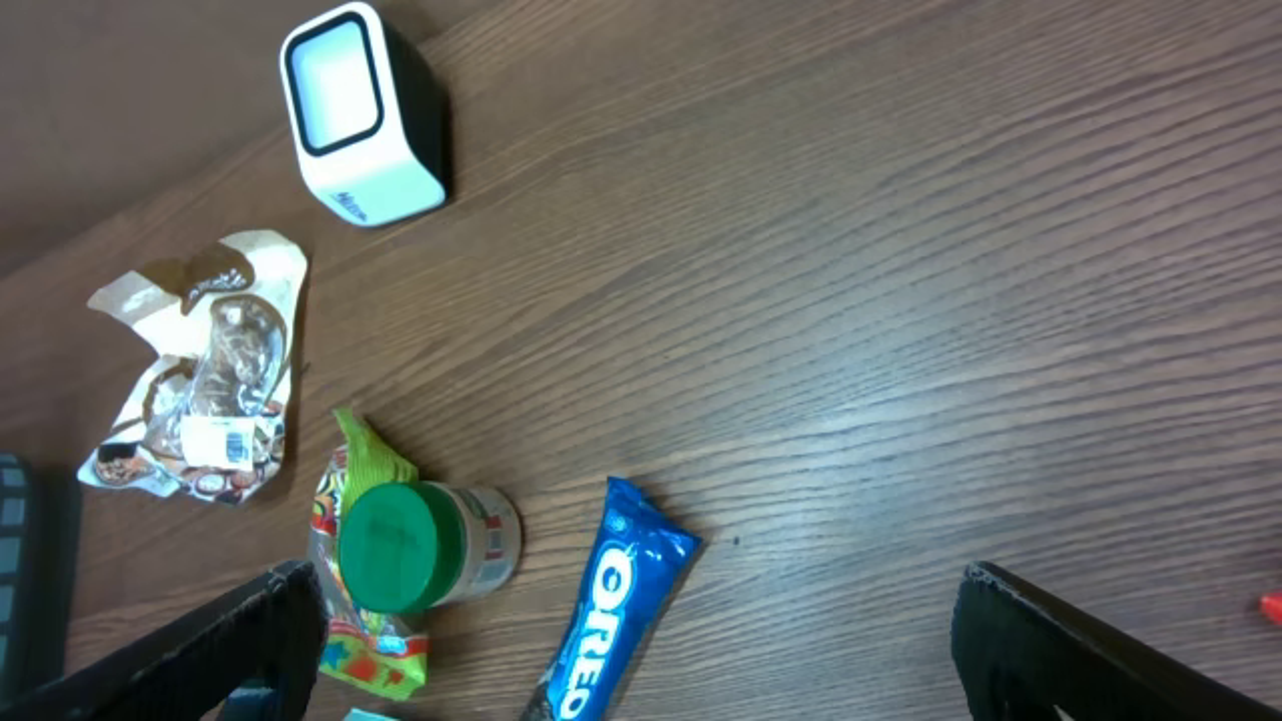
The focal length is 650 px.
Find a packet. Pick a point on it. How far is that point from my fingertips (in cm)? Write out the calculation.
Where the fingertips would meet: pixel (633, 595), depth ~ 9.5 cm
Packet: pixel (193, 441), depth ~ 46.5 cm
Forward = object depth - fingertip depth = 46.5 - 9.5 = 37.0 cm
Right of the fingertips ~ -31.9 cm
Down from the fingertips ~ 2.6 cm
Straight-line distance = sqrt(forward**2 + right**2 + down**2) = sqrt(37.0**2 + (-31.9)**2 + 2.6**2) = 48.9 cm
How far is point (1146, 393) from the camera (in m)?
0.293
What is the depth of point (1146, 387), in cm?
29.4
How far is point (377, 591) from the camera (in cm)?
32.8
